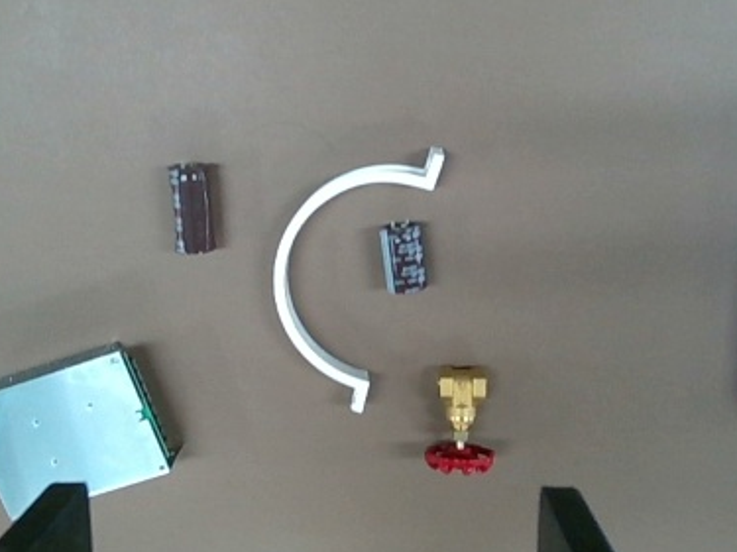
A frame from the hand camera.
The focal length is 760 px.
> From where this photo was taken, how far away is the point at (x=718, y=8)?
51.6 cm.
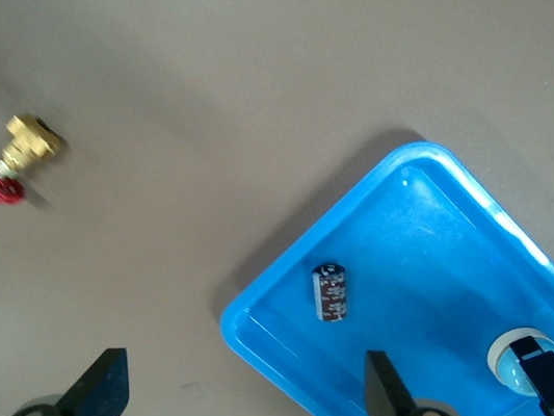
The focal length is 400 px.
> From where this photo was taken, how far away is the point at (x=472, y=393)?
41.9 cm.
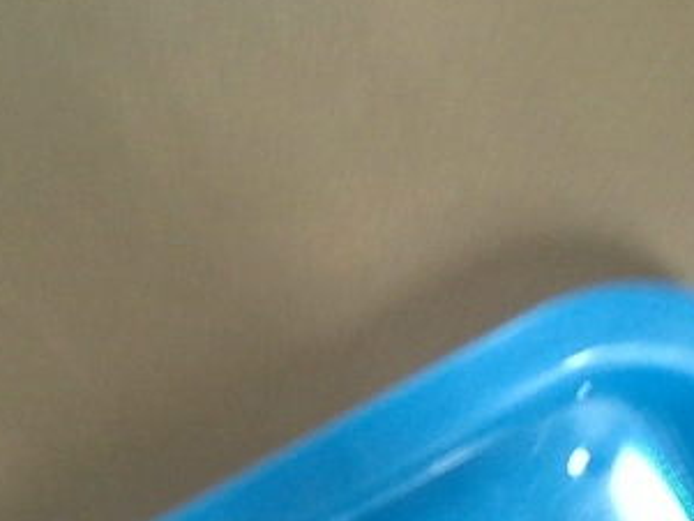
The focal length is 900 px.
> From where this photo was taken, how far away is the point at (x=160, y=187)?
19.4 cm.
